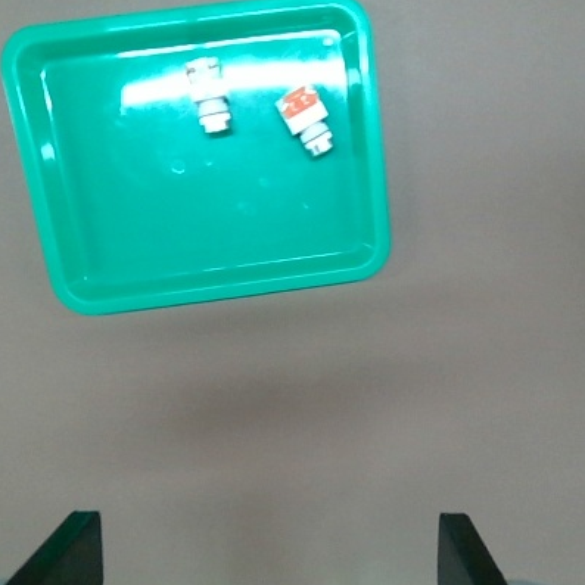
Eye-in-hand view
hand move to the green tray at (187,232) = Left 111 mm, up 104 mm, forward 421 mm.
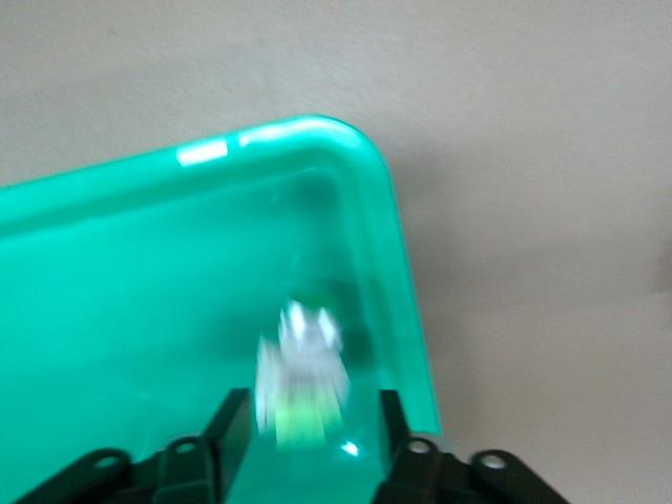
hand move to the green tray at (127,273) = Left 107 mm, up 47 mm, forward 64 mm.
